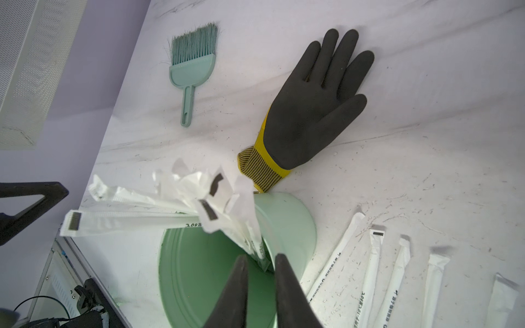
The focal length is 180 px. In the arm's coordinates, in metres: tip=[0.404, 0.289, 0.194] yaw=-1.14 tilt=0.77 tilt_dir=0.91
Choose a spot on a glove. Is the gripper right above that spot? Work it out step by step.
Glove: pixel (312, 99)
Going straight down, the gripper lands at: (311, 227)
Gap right in the picture: about 0.011 m
Gap up in the picture: about 0.158 m
Picture right, in the arm's axes = (cos(yaw), sin(yaw)) = (cos(-1.14), sin(-1.14)) = (0.418, -0.909)
Picture up, in the arm's axes = (-sin(yaw), cos(yaw)) = (0.909, 0.418)
Move = gap right * picture right + gap up * picture up = 0.011 * (0.418, -0.909) + 0.158 * (0.909, 0.418) = (0.148, 0.056) m
Target = tip + move = (0.404, 0.289) + (0.148, 0.056) = (0.552, 0.345) m
Length of the move = sqrt(0.148^2 + 0.056^2) = 0.158 m
Lined up (within 0.02 m)? 0.158 >= 0.02, so no
